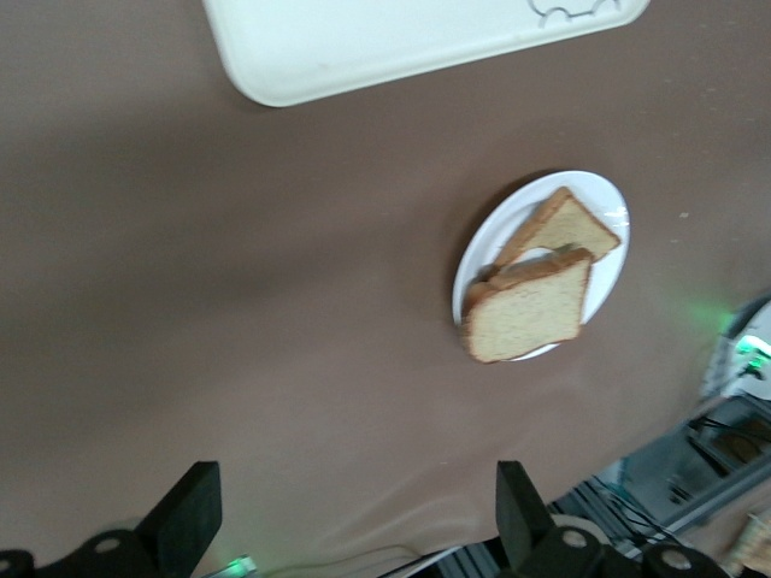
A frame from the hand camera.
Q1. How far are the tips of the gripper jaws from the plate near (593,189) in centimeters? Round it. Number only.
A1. 41

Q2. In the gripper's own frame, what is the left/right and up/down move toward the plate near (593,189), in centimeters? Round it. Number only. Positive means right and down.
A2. (22, -14)

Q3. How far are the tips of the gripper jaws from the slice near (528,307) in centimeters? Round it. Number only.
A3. 35

